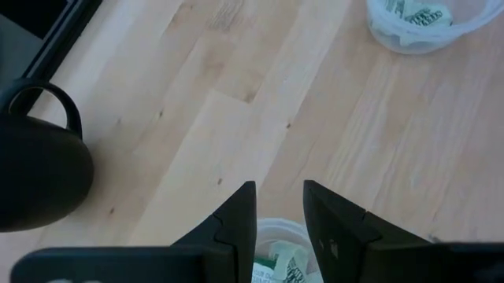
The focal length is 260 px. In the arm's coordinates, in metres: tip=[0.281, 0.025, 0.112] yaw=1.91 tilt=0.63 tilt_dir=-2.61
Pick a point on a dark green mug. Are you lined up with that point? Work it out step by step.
Dark green mug: pixel (35, 173)
Going straight down, the gripper lands at: (285, 201)
Gap right in the image ≈ -0.194 m
Gap up in the image ≈ 0.020 m
Image right, in the arm's axes = (cos(yaw), sin(yaw)) = (cos(1.91), sin(1.91)) = (-0.333, 0.943)
Image up, in the arm's axes = (-sin(yaw), cos(yaw)) = (-0.943, -0.333)
Move = gap right × image right + gap up × image up = -0.194 × (-0.333, 0.943) + 0.020 × (-0.943, -0.333) = (0.046, -0.190) m
Target = tip + move = (0.281, 0.025) + (0.046, -0.190) = (0.327, -0.165) m
Length of the move = √(0.046² + (-0.190)²) = 0.195 m
Lined up (within 0.02 m)? 0.195 ≥ 0.02, so no
